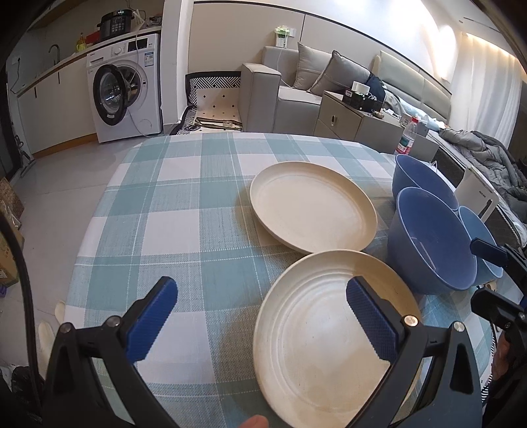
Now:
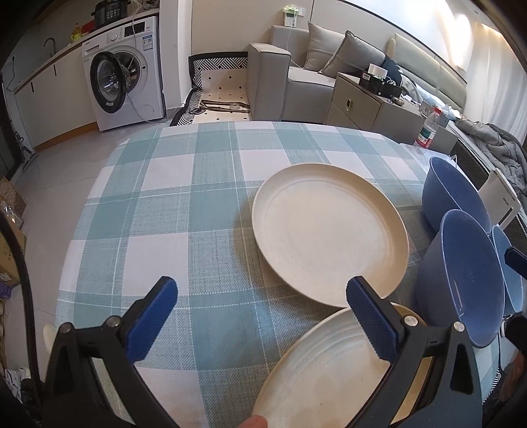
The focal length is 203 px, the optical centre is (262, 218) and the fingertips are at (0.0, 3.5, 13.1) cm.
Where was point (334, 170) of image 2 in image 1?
[314, 167]
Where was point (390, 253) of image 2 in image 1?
[362, 227]
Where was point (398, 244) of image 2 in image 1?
[369, 221]
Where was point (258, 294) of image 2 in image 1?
[255, 250]
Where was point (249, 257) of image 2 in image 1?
[247, 226]
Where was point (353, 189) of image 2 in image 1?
[331, 182]
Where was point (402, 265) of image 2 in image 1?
[372, 234]
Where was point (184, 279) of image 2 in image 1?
[196, 241]
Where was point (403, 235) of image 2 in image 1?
[372, 213]
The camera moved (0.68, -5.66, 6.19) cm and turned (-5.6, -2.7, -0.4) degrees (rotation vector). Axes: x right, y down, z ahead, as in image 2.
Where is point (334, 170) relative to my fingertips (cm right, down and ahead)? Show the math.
Same point in image 1: (314, 167)
Lens distortion: small
Corrected for the turn = (314, 167) rotated by (5.6, 2.7, 0.4) degrees = (327, 145)
Disparity in y = 145 − 170 = -25 px
Pixels from centre = 145 − 218 = -73 px
Depth = (focal length × move down − pixels from centre × move ahead) / disparity = (203 × (-5.66) − (-73) × 6.19) / (-25) = (-1148.98 − (-451.87)) / (-25) = -697.11 / (-25) = 27.9 cm
Right of the camera ≈ 10.6 cm
Down from the camera ≈ -7.1 cm
Offset = (right, down, depth) − fingertips = (10.6, -7.1, 27.9) − (0.0, 3.5, 13.1) = (10.6, -10.6, 14.8) cm
Between the fingers? no
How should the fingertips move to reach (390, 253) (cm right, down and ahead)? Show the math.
Same point in image 1: (362, 227)
Lens distortion: too large to triangulate
Estimated depth ≈ 21.3 cm
Right of the camera ≈ 16.0 cm
Down from the camera ≈ 4.4 cm
Offset = (right, down, depth) − fingertips = (16.0, 4.4, 21.3) − (0.0, 3.5, 13.1) = (16.0, 0.9, 8.2) cm
Between the fingers? no
